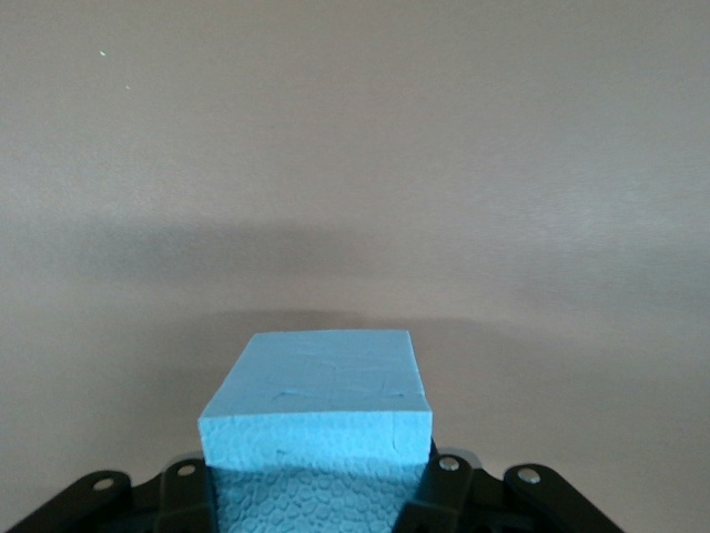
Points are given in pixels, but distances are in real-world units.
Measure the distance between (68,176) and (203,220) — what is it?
0.259 feet

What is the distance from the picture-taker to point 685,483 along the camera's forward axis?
0.22 meters

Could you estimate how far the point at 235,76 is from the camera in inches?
8.61

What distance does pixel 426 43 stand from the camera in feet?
0.69

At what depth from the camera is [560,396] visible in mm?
220

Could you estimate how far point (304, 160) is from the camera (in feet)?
0.72

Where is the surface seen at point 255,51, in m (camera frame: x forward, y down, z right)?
(0.217, -0.110, -0.052)

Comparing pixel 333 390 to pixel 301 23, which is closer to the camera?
pixel 333 390

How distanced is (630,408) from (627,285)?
0.06 meters

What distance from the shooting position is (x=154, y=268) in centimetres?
23.0

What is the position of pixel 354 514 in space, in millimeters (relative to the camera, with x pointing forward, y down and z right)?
(115, 67, -1)

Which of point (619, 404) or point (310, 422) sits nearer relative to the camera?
point (310, 422)

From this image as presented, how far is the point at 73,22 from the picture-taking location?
0.22 m

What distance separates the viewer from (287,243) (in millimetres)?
224

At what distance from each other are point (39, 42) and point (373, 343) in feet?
0.78

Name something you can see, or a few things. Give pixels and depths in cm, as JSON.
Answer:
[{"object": "light blue foam cube", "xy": [315, 404], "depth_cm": 11.2}]

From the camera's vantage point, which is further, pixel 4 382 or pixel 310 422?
pixel 4 382

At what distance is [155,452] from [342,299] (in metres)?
0.14
